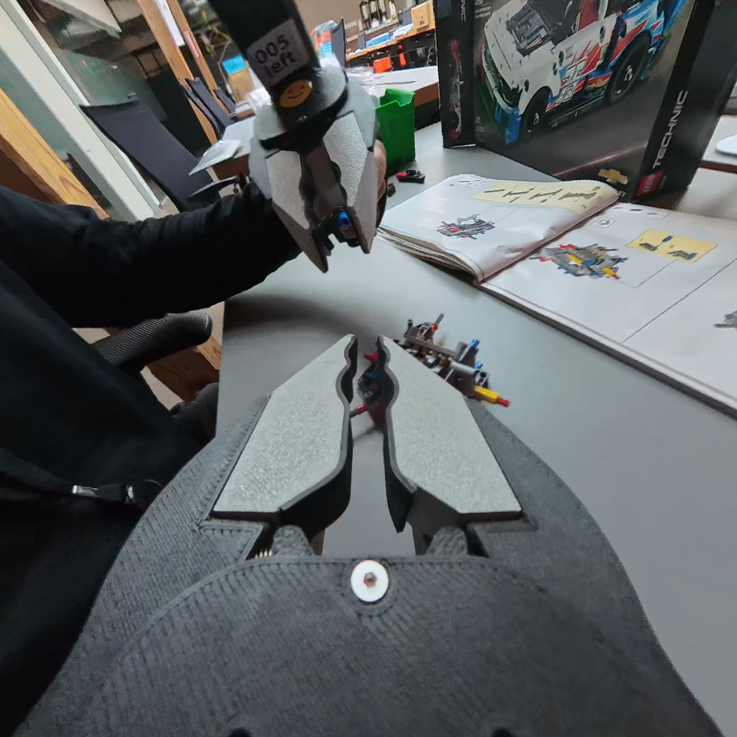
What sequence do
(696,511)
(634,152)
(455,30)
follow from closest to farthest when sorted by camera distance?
(696,511), (634,152), (455,30)

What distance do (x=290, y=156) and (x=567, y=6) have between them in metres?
0.383

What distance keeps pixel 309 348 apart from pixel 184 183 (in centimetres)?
155.1

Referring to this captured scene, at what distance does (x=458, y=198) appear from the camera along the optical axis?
0.456m

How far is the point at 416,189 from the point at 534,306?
0.363 m

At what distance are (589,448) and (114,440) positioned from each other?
0.376 m

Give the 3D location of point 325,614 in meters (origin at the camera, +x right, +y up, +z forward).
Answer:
(-0.006, -0.037, 0.046)

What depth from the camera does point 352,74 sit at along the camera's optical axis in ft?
2.225

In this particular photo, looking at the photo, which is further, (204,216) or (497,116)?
(497,116)

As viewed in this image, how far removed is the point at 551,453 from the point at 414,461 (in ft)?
0.497

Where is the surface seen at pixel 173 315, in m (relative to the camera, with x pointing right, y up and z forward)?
(-0.290, 0.079, 0.460)

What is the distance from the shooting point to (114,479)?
261 millimetres

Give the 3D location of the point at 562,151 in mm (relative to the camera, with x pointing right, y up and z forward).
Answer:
(250, 280, 398)

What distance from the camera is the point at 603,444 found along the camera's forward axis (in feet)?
0.597

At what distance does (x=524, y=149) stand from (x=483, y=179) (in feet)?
0.234

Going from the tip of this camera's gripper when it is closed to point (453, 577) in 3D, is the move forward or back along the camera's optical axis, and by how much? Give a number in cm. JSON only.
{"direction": "back", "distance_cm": 10.3}

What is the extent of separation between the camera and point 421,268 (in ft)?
1.174

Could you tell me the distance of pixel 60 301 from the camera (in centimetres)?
32.9

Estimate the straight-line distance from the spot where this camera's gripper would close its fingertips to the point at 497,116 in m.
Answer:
0.569

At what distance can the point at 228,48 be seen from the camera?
4.925m

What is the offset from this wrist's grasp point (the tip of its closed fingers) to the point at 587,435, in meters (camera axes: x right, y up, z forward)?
(0.133, -0.055, 0.035)

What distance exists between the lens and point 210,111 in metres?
2.563

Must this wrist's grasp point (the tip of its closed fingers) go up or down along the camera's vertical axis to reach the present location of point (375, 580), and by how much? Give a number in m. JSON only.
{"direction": "down", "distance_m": 0.050}

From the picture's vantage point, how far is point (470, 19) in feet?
1.576

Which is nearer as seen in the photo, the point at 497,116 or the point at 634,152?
the point at 634,152

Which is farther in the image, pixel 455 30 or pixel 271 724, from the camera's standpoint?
pixel 455 30

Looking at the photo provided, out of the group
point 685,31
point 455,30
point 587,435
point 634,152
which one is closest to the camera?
point 587,435
